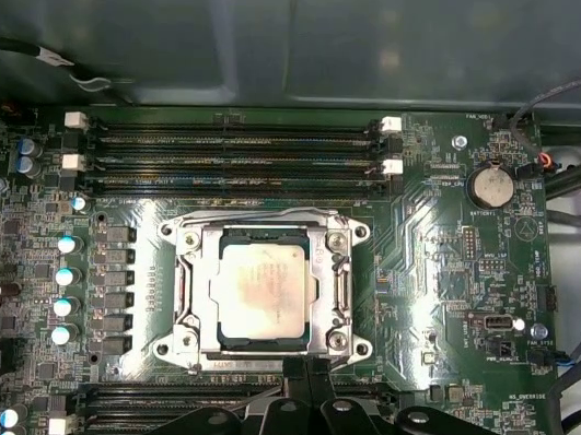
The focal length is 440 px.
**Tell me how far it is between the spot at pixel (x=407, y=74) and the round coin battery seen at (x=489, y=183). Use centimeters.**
7.1 cm

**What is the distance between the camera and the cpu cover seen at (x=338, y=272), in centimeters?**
20.5 cm

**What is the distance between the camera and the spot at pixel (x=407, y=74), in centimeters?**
18.9 cm

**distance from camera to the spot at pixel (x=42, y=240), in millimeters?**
204 mm

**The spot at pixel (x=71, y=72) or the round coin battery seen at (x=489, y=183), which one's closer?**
the spot at pixel (x=71, y=72)

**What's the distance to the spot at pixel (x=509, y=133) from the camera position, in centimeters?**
22.6 cm

